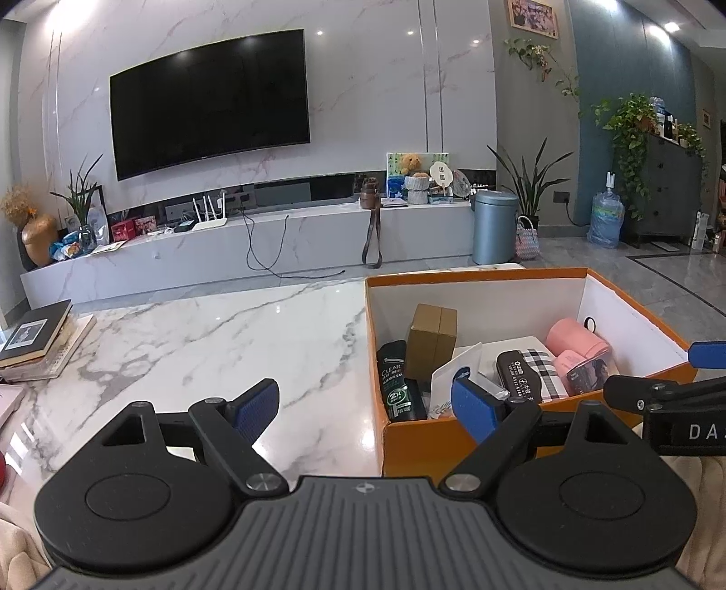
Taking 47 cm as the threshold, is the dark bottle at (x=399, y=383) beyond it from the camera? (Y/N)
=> N
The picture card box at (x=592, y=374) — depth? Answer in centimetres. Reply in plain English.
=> From the lens, the picture card box at (x=592, y=374) is about 27.8 cm away.
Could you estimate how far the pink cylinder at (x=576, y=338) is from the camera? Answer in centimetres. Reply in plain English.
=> The distance between the lens and the pink cylinder at (x=576, y=338) is 34.1 cm.
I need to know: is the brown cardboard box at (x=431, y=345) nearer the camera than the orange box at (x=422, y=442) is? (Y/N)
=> N
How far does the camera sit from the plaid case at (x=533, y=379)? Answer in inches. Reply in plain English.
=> From the viewpoint of this photo, the plaid case at (x=533, y=379) is 11.4 in away.
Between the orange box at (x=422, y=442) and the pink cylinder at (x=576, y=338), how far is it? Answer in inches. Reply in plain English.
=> The 3D distance between the pink cylinder at (x=576, y=338) and the orange box at (x=422, y=442) comes to 10.6 in.
